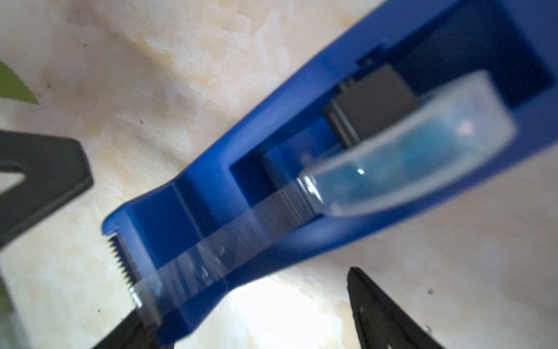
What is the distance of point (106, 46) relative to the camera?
13.1 cm

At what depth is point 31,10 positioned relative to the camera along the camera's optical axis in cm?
13.3

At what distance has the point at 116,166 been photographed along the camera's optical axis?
133mm

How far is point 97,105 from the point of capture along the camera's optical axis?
0.13 meters

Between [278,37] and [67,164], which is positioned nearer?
[67,164]

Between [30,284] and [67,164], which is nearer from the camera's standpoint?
[67,164]

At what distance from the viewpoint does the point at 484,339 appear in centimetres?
12.6

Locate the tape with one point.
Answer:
(409, 147)

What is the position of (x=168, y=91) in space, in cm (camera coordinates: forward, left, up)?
(13.0, 7.4, 5.2)

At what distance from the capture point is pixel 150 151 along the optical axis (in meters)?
0.13

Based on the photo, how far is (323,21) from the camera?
123mm

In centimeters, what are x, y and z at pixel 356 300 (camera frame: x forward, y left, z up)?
(9.3, -3.3, -5.0)

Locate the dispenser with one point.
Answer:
[201,211]

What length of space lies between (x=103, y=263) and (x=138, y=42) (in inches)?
5.59

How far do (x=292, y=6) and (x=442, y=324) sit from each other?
194mm

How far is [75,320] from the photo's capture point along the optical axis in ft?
0.45

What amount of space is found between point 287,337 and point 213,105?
0.14 meters

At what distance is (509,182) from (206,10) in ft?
0.66

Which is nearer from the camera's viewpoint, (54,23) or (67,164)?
(67,164)
